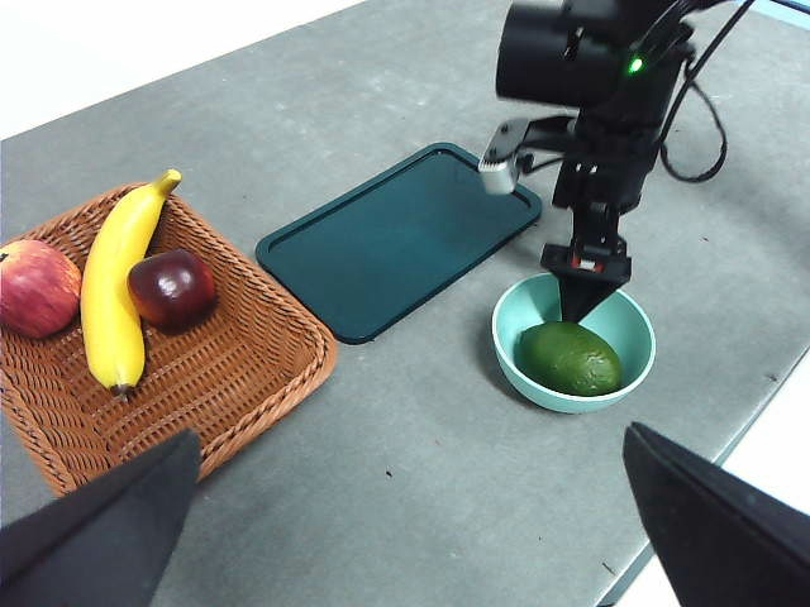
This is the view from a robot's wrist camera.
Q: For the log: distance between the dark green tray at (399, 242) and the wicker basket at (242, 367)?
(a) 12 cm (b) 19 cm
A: (b)
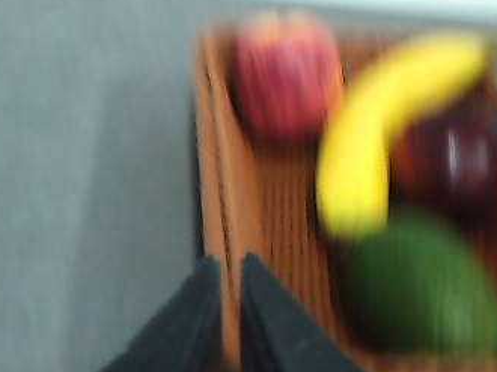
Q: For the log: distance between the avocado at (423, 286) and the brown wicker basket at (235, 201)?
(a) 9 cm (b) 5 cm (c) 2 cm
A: (a)
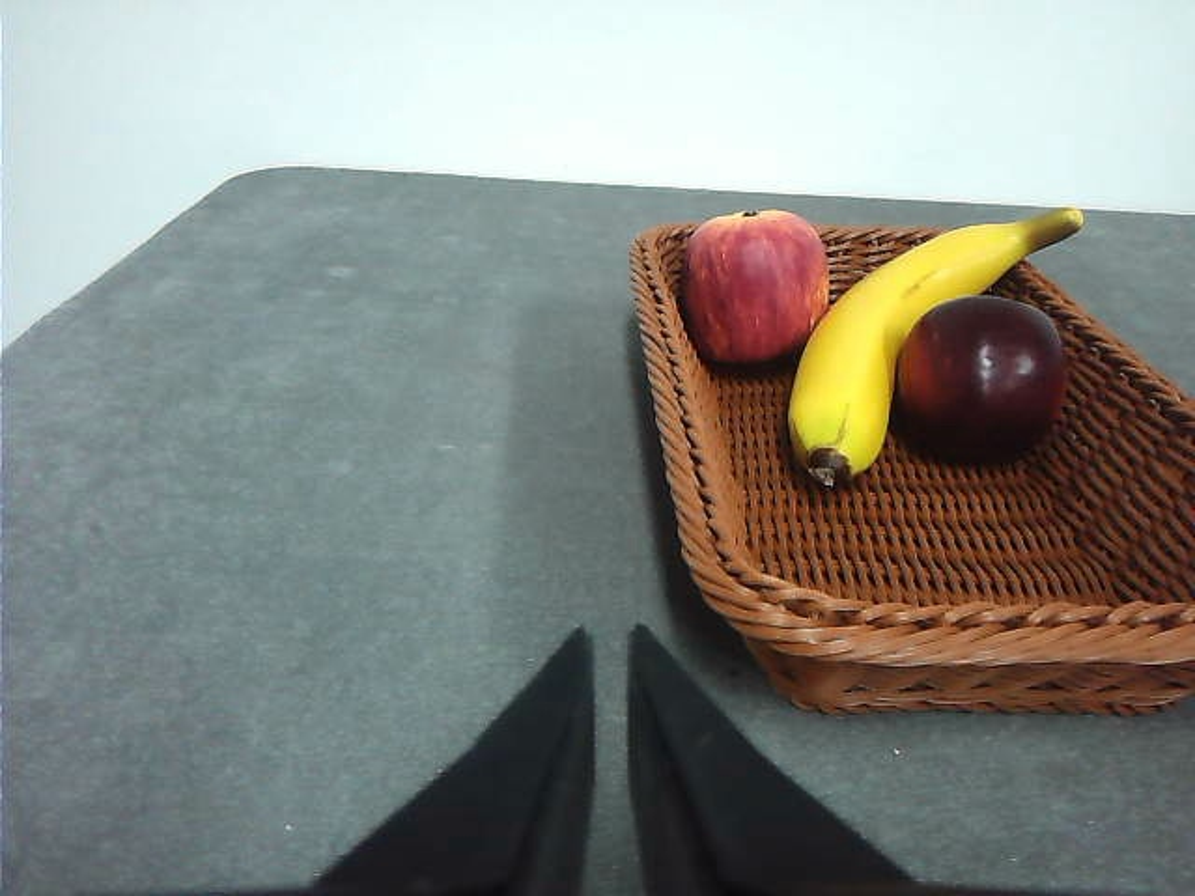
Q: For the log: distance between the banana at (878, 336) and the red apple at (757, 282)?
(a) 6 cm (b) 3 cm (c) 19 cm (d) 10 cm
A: (a)
